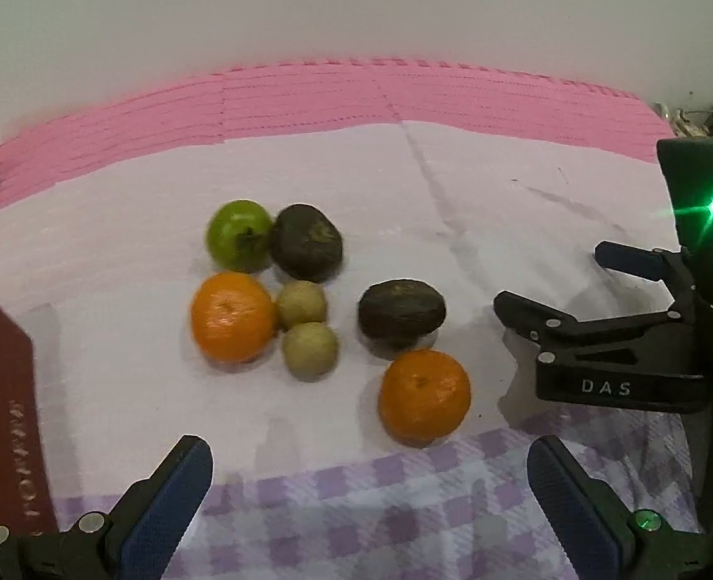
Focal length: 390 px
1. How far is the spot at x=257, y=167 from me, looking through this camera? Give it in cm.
That's 26.2 centimeters.
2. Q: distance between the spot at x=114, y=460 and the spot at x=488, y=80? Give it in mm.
Just about 486 millimeters.
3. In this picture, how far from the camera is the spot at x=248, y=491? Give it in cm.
About 14.5 centimeters from the camera.
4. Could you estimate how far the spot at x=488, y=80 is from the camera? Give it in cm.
The depth is 38.9 centimeters.
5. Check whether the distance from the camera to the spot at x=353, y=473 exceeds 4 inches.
Yes.
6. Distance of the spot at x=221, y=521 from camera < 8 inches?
Yes.
